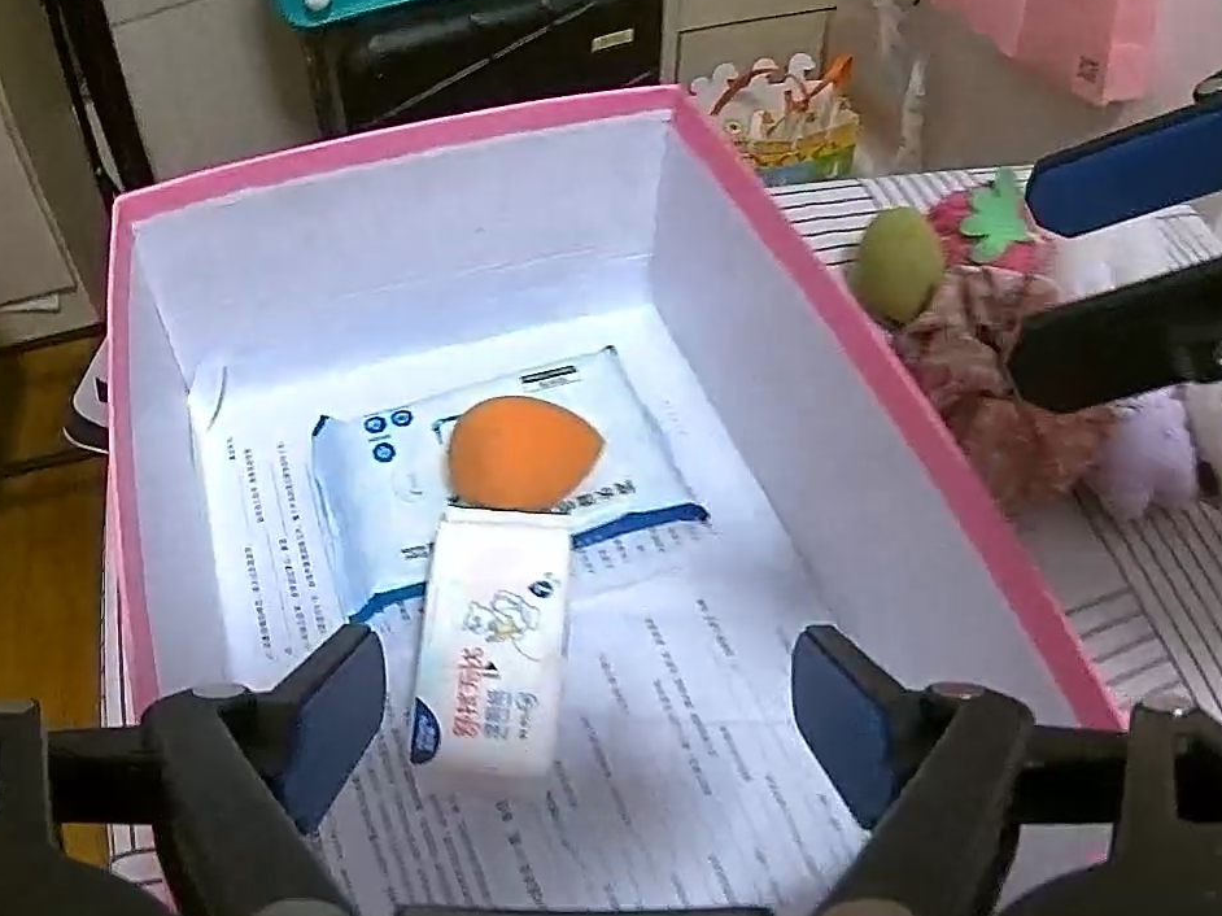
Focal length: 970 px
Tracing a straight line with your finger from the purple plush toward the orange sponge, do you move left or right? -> left
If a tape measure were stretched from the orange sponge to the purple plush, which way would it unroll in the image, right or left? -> right
